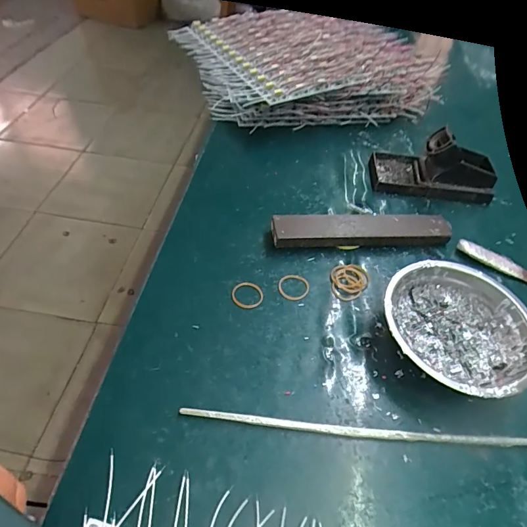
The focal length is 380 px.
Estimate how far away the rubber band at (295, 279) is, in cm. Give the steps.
Endpoints: (277, 287), (309, 287)
True size ≈ 3.1 cm
Size in the image = 309 - 277 = 32 px
Depth = focal length × true size / size in the image = 380 × 3.1 / 32 = 36.8 cm
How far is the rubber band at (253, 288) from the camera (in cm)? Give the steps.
Endpoints: (231, 295), (263, 295)
True size ≈ 3.1 cm
Size in the image = 263 - 231 = 32 px
Depth = focal length × true size / size in the image = 380 × 3.1 / 32 = 36.8 cm
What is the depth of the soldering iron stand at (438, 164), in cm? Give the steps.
Endpoints: (369, 160), (496, 175)
True size ≈ 16.2 cm
Size in the image = √((496 - 369)² + (175 - 160)²) = 128 px
Depth = focal length × true size / size in the image = 380 × 16.2 / 128 = 48.1 cm
